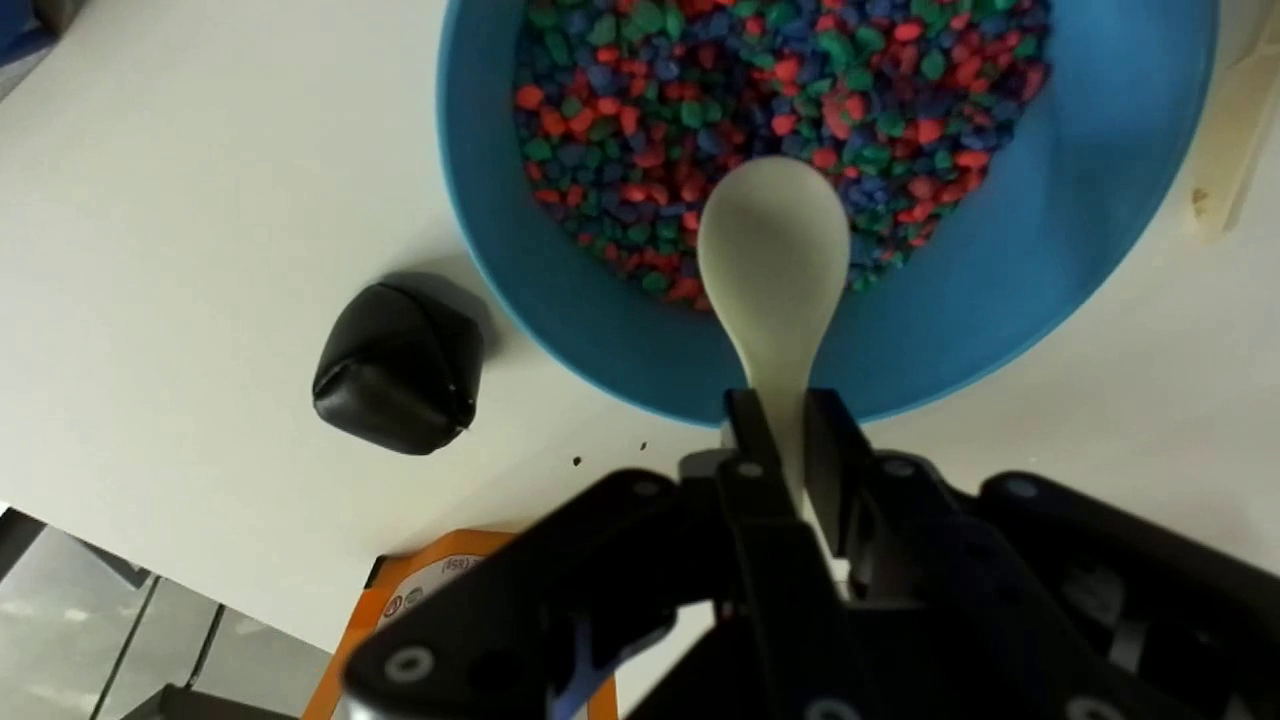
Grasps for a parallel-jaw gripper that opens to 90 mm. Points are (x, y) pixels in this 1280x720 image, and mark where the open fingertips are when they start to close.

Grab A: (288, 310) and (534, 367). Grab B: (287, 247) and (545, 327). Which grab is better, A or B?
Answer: A

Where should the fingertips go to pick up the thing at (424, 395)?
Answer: [[305, 313], [510, 389]]

